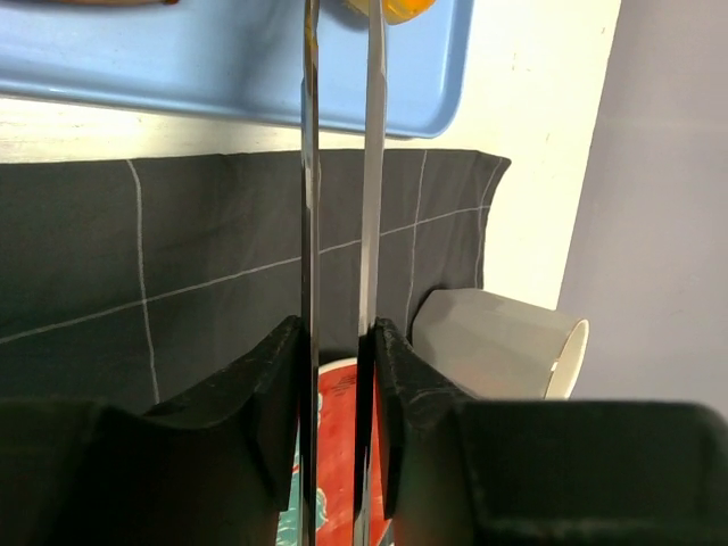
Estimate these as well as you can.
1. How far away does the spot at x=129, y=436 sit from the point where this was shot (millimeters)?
Somewhere near 41mm.
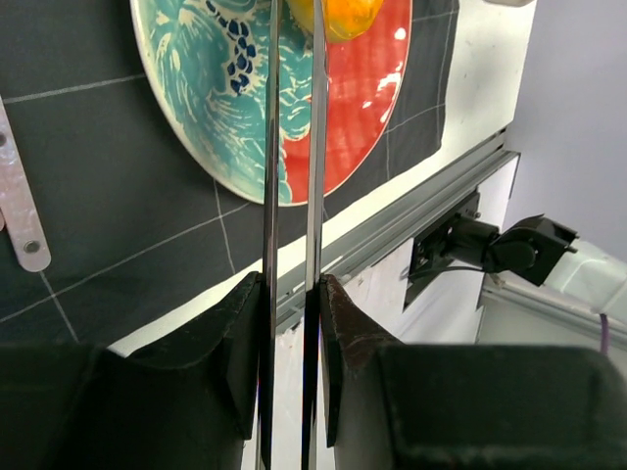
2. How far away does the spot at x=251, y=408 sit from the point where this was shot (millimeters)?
Somewhere near 114mm.
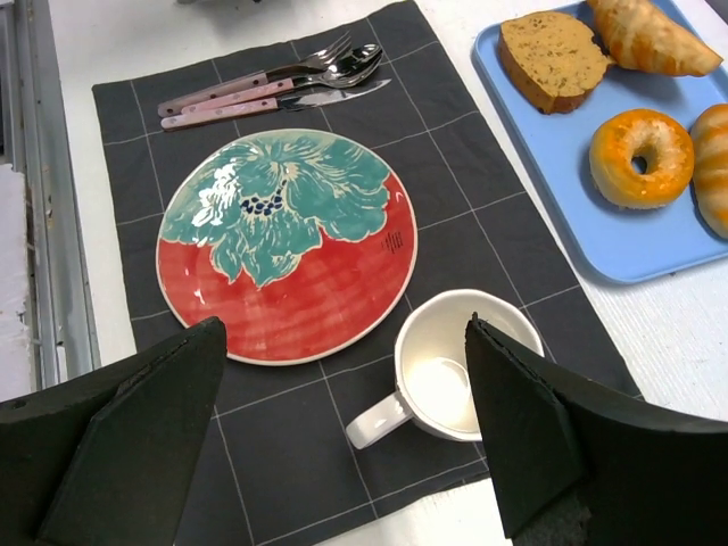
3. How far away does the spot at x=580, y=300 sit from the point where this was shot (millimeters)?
Somewhere near 369mm.
